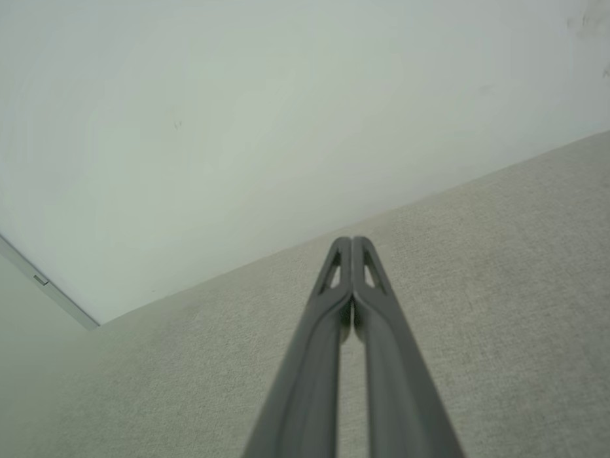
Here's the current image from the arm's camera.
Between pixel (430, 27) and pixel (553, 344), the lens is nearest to pixel (553, 344).
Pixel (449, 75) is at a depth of 52.1 cm.
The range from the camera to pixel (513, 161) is 56.6 cm.
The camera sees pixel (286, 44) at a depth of 55.5 cm.
